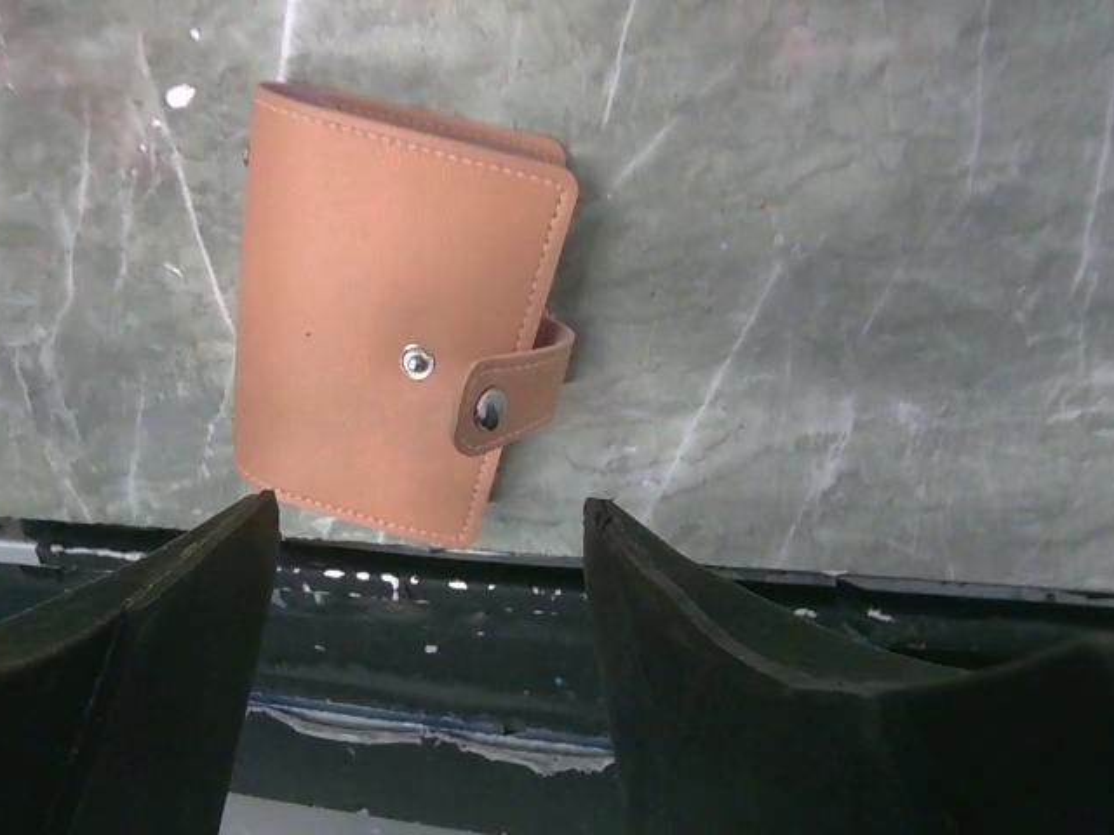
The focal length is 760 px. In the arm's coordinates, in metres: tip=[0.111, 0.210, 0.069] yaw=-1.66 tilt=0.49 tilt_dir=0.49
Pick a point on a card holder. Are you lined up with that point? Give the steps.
Card holder: at (401, 347)
Spot straight below the gripper: (460, 448)
Error right in the picture ~ -0.020 m
Error up in the picture ~ 0.016 m
Picture right, in the arm's axes = (cos(yaw), sin(yaw)) = (cos(-1.66), sin(-1.66)) = (-0.089, -0.996)
Picture up, in the arm's axes = (-sin(yaw), cos(yaw)) = (0.996, -0.089)
Move = error right * picture right + error up * picture up = -0.020 * (-0.089, -0.996) + 0.016 * (0.996, -0.089) = (0.018, 0.018) m
Goal = tip + move = (0.111, 0.210) + (0.018, 0.018) = (0.129, 0.228) m
Distance to move = sqrt(0.018**2 + 0.018**2) = 0.025 m
Lined up (within 0.02 m)? 0.025 >= 0.02, so no
